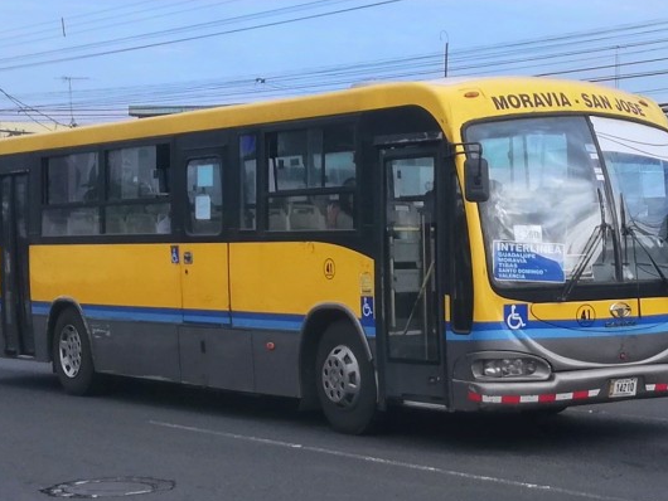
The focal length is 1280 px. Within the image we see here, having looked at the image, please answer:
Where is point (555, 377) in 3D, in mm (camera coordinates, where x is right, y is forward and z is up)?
(1789, 10316, -1024)

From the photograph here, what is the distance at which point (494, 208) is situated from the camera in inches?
412

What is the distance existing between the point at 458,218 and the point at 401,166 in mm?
971

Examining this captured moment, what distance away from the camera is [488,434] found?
11821 millimetres

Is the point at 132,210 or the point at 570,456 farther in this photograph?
the point at 132,210

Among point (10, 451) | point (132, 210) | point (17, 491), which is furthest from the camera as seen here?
point (132, 210)

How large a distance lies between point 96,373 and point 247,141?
168 inches

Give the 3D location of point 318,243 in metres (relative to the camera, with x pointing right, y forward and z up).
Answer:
(-0.15, 11.97, 0.07)

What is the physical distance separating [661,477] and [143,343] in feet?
22.8

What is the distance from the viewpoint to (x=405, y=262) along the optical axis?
11.1 meters

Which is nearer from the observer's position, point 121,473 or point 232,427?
point 121,473

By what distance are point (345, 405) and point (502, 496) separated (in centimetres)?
311

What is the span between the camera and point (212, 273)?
13.4 m

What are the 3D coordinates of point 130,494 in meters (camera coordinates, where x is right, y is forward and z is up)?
(-1.51, 9.44, -1.80)

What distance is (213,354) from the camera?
1345cm

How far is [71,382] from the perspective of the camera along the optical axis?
1601cm

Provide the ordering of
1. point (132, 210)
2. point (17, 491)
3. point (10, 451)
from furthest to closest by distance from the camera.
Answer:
point (132, 210), point (10, 451), point (17, 491)

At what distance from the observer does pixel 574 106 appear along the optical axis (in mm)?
11015

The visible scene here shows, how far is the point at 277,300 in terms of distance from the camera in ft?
40.9

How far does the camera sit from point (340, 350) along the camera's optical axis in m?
11.8

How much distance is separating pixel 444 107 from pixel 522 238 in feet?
4.21

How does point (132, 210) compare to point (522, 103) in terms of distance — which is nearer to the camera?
point (522, 103)

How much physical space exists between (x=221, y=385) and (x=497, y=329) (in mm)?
4076
